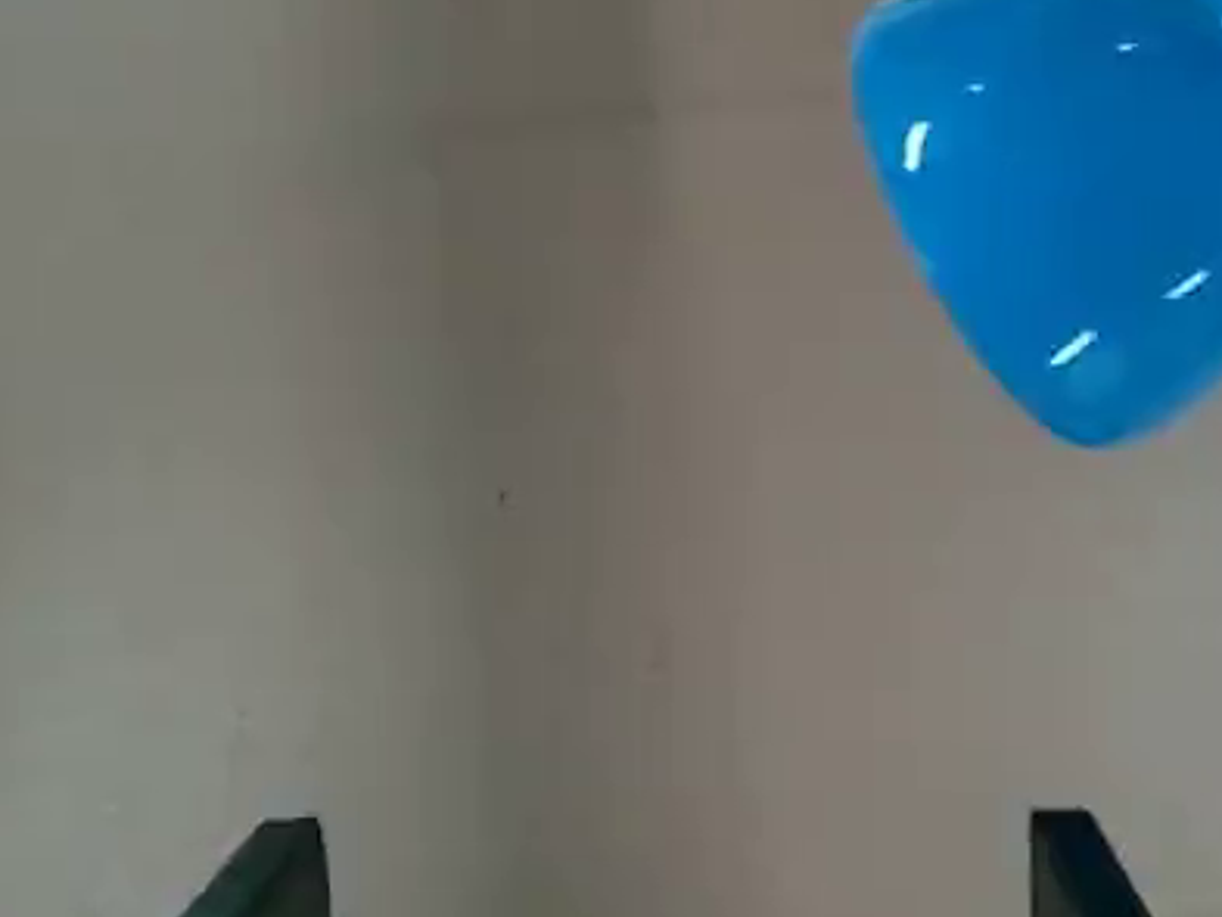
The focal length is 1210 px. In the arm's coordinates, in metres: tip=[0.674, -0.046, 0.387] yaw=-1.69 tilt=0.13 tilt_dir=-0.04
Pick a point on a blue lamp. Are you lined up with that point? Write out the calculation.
Blue lamp: at (1120, 138)
Spot straight below the gripper: (750, 536)
Offset right in the image ~ 0.074 m
Offset up in the image ~ 0.102 m
Image right, in the arm's axes = (cos(yaw), sin(yaw)) = (cos(-1.69), sin(-1.69)) = (-0.119, -0.993)
Image up, in the arm's axes = (-sin(yaw), cos(yaw)) = (0.993, -0.119)
Move = offset right * image right + offset up * image up = 0.074 * (-0.119, -0.993) + 0.102 * (0.993, -0.119) = (0.092, -0.086) m
Goal = tip + move = (0.674, -0.046) + (0.092, -0.086) = (0.766, -0.132) m
Length of the move = sqrt(0.092**2 + (-0.086)**2) = 0.126 m
Lined up (within 0.02 m)? 0.126 >= 0.02, so no
